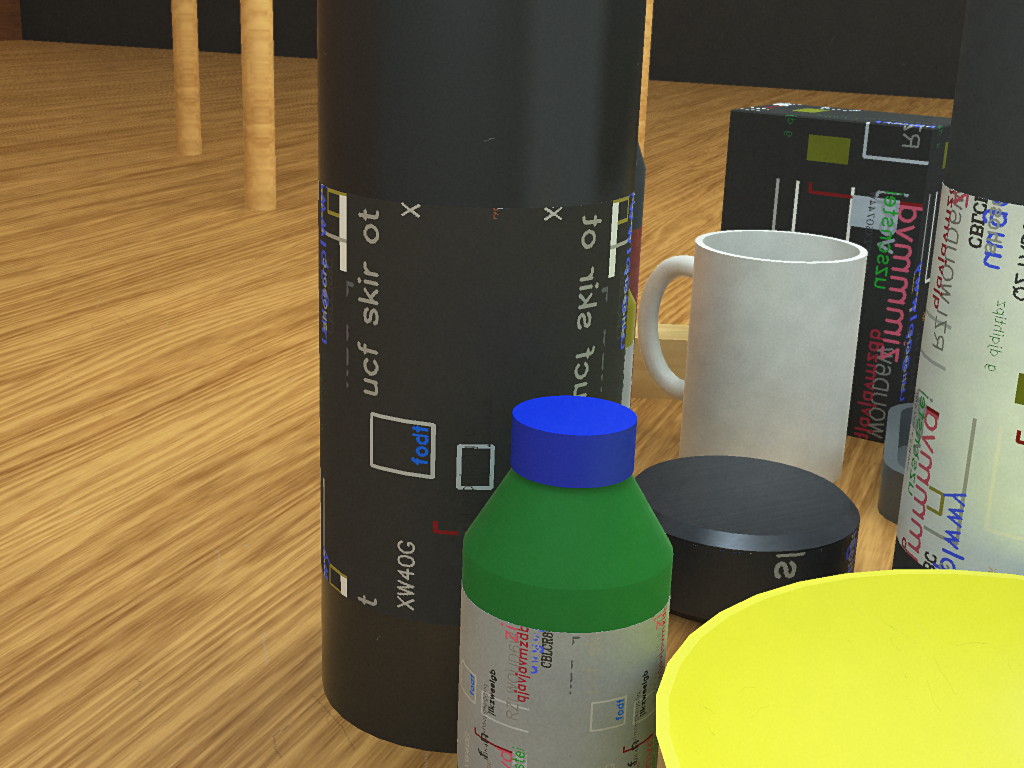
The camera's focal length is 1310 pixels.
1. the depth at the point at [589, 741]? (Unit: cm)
~31.3 centimetres
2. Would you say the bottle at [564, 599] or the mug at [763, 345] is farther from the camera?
the mug
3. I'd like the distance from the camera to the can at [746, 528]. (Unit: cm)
~44.4 centimetres
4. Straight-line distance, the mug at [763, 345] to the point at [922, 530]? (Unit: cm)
~16.1 centimetres
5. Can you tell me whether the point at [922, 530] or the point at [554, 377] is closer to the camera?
the point at [554, 377]
